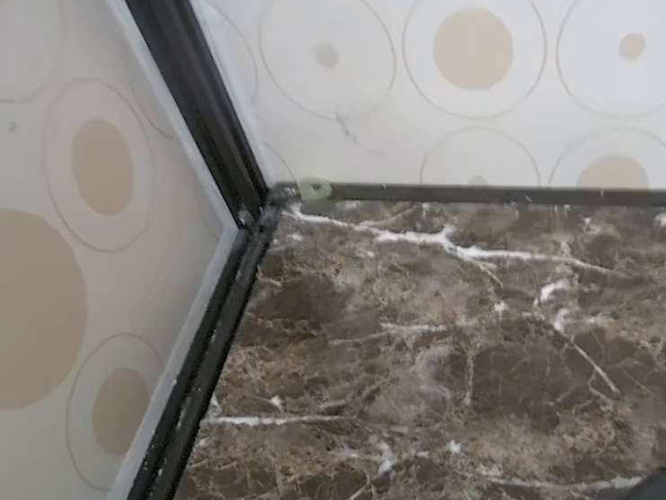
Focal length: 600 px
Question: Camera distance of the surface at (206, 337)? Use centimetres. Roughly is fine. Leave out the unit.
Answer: 50

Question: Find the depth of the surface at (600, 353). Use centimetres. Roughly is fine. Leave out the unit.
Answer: 37

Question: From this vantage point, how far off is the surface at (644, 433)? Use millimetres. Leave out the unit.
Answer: 326

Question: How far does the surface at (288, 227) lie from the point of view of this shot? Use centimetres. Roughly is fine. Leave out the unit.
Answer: 52

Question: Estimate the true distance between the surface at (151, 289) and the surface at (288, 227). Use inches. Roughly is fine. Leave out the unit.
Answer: 4

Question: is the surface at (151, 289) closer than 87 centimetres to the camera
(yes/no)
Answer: yes

